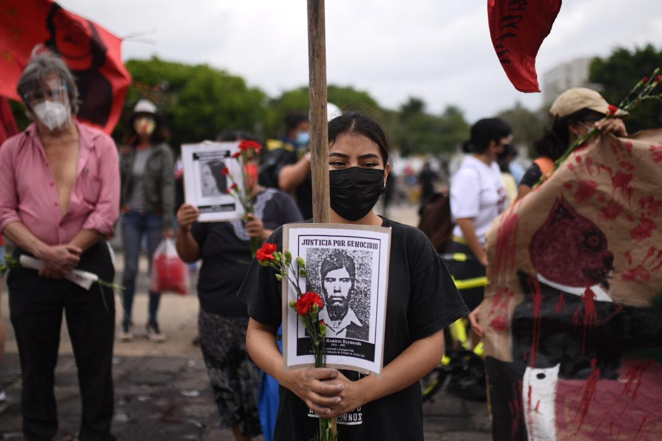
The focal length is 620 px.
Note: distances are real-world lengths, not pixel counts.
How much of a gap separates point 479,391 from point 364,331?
3.48 meters

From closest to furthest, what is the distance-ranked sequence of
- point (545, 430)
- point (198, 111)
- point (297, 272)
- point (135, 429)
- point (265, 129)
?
point (297, 272) < point (545, 430) < point (135, 429) < point (198, 111) < point (265, 129)

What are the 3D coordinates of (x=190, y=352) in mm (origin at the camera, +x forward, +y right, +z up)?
(6226, -1399, -1315)

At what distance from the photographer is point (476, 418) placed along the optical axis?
457 cm

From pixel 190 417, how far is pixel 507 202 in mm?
3047

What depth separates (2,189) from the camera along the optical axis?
11.5 feet

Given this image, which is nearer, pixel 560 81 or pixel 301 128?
pixel 301 128

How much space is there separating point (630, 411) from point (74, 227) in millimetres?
3052

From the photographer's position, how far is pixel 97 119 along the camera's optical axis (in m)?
4.70

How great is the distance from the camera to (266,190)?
383 centimetres

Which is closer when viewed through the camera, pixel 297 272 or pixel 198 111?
pixel 297 272

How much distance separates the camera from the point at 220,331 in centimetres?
361

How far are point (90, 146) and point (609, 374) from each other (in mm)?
3086

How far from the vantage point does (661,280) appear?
2.89 metres

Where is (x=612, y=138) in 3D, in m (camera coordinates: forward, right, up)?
(2.97, 1.36, 0.39)

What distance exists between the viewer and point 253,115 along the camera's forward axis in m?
48.4

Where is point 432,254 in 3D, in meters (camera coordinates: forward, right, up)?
(2.07, 0.34, -0.11)

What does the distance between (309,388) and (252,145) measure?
1.98 metres

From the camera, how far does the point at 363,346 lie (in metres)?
1.82

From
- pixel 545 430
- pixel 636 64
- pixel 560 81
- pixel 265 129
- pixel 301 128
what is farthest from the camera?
pixel 265 129

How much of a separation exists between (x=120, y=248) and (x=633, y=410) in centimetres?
1278

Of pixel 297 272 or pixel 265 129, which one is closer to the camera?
pixel 297 272

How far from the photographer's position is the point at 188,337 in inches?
267
